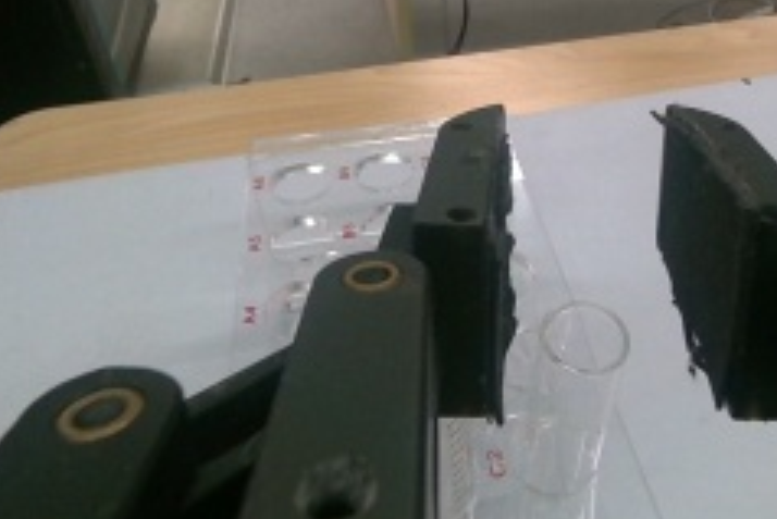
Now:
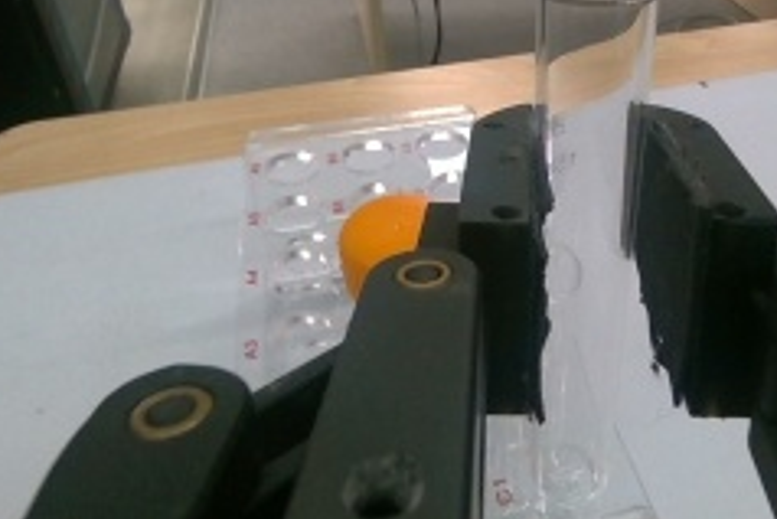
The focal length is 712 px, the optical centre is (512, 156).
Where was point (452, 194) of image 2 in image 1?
hidden
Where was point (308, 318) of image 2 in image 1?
hidden
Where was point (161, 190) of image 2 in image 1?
[169, 189]
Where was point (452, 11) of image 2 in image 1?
out of view
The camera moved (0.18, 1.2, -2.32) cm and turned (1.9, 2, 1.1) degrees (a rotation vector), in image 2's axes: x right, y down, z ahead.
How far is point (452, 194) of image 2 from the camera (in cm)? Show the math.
Match in image 1: hidden, so can't triangulate
Estimated depth ≈ 21.7 cm
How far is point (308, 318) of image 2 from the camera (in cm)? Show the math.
Match in image 1: hidden, so can't triangulate
Estimated depth ≈ 17.4 cm
